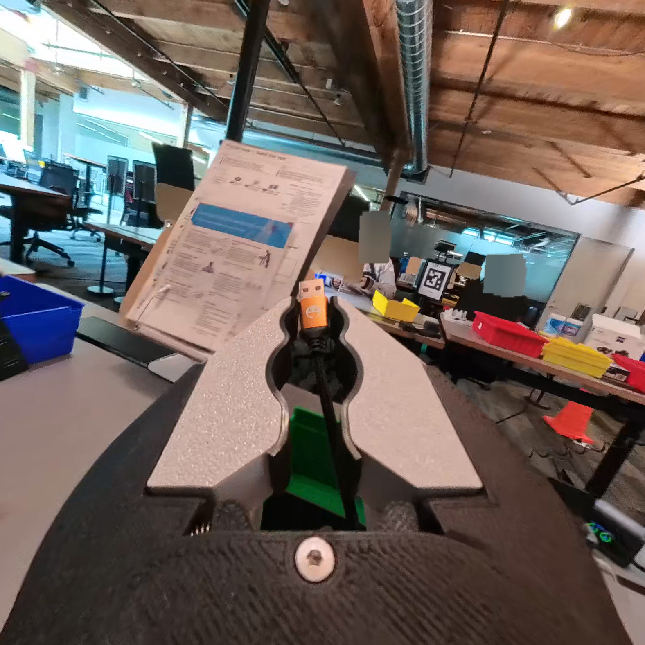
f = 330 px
Query: Distance of pixel column 28, row 5 from the lens? Answer in m.
Result: 3.75 metres
Query: Identify whichever of pixel column 21, row 335 and pixel column 572, row 367 lies farther from the camera.
Result: Pixel column 572, row 367
Query: Measured from the camera, is pixel column 113, row 219 farther than pixel column 603, row 386? Yes or no?
Result: Yes
